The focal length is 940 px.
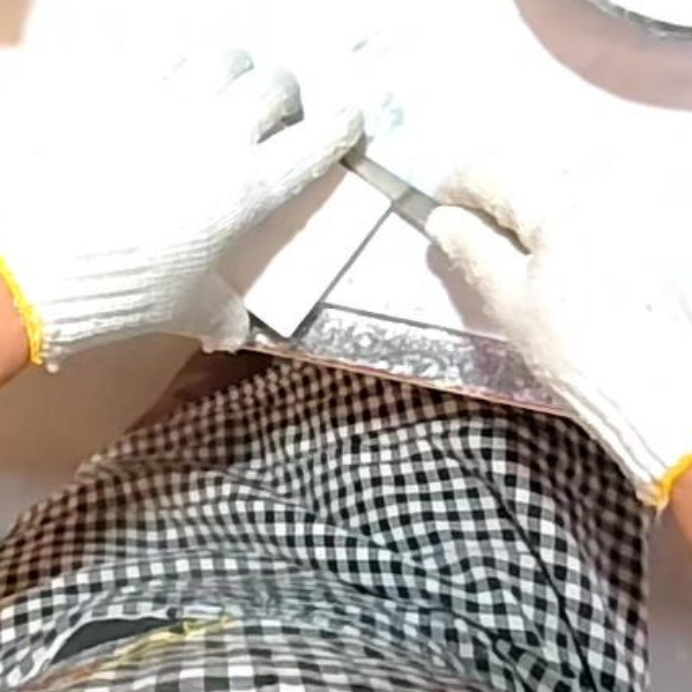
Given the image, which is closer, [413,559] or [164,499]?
[413,559]

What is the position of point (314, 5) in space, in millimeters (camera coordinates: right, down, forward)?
(-14, -156, 419)

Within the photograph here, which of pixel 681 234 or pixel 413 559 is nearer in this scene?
pixel 681 234

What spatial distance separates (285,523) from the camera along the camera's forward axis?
504 millimetres

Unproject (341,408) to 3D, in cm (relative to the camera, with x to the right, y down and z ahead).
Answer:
(-0.3, 3.5, 54.7)

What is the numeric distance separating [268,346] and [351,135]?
0.105m

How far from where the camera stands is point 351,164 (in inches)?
16.05

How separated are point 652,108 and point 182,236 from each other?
23.1cm

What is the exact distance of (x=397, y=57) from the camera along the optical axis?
422mm

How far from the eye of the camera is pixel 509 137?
42.5 cm

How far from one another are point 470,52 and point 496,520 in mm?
225

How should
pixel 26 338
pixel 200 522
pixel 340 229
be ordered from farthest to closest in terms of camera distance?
pixel 200 522
pixel 340 229
pixel 26 338

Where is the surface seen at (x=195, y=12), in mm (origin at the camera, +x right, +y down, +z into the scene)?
(-68, -152, 411)

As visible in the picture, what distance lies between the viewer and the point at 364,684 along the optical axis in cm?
24.7

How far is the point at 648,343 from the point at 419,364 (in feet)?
0.428

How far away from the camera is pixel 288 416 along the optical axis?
58.7 centimetres

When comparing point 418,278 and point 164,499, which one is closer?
point 418,278

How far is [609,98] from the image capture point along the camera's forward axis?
0.431 m

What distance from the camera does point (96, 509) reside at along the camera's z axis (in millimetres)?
559

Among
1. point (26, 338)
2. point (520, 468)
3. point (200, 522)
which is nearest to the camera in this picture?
point (26, 338)

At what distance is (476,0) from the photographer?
42.8 cm

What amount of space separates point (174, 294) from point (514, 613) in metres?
0.220

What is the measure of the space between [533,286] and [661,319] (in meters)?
0.042
